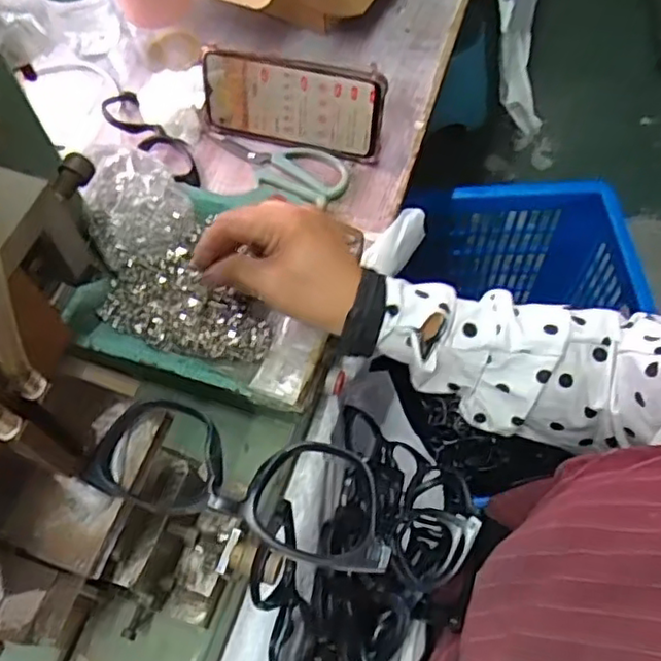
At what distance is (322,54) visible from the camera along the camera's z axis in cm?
69.9

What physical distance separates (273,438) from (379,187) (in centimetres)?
26.8

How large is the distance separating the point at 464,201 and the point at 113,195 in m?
0.667

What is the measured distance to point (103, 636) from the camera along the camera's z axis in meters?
0.395

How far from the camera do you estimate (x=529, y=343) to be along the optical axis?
1.336ft

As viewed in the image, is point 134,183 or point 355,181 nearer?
point 134,183

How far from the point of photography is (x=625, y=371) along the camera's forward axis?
1.281 feet

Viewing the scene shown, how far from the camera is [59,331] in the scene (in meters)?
0.255

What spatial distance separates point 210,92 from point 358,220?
0.185m

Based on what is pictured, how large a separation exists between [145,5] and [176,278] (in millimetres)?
302

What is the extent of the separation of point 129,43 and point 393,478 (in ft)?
1.674

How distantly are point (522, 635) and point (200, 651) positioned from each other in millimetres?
198

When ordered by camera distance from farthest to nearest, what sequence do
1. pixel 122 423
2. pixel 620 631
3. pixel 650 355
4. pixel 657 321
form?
pixel 657 321 → pixel 650 355 → pixel 122 423 → pixel 620 631

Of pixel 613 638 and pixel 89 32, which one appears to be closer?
pixel 613 638

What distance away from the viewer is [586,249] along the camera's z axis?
1.173 metres

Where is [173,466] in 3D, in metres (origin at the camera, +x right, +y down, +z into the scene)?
(-0.084, 0.073, 0.358)

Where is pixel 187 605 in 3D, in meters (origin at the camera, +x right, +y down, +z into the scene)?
(-0.082, 0.158, 0.385)

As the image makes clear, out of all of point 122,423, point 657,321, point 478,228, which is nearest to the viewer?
point 122,423

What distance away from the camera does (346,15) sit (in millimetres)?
671

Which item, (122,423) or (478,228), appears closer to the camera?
(122,423)

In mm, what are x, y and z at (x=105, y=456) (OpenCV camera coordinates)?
(-99, 56, 295)

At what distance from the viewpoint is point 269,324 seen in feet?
1.543

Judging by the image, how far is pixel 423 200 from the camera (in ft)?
3.362
